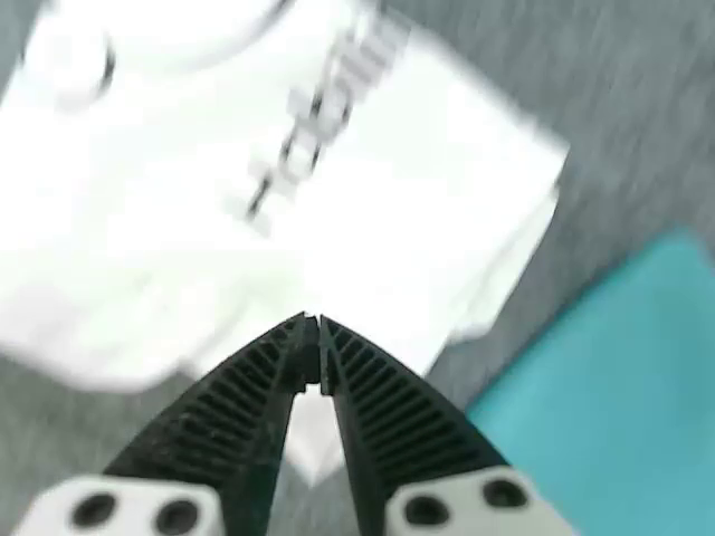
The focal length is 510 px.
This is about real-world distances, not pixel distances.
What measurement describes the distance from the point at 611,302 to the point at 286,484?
0.159m

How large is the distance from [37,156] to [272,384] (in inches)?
5.32

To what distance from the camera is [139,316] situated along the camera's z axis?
0.202 m

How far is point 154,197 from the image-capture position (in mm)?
187

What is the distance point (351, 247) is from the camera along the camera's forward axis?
0.195 m

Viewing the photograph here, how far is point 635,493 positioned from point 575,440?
0.126 ft

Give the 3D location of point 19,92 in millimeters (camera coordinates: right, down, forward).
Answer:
(-113, -58, 173)

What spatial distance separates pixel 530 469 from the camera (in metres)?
0.194

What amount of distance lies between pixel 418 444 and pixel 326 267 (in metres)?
0.113

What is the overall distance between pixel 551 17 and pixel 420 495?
0.169m

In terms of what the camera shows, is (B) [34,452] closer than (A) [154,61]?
No

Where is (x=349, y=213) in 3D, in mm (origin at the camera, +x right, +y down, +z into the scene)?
(-1, -18, 192)

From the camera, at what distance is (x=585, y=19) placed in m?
0.179

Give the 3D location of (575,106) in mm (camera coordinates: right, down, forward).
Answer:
(83, -57, 189)

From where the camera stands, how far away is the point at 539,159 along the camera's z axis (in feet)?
0.633

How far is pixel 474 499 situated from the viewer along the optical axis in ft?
0.248

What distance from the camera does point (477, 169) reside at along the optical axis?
19.0 cm

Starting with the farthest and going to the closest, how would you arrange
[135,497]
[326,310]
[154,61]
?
[326,310] → [154,61] → [135,497]

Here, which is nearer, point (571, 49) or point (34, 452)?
point (571, 49)

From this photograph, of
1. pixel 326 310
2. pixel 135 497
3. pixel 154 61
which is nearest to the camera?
pixel 135 497

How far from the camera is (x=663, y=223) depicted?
206 mm

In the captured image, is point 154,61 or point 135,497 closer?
point 135,497

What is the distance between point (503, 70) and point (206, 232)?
0.124 m
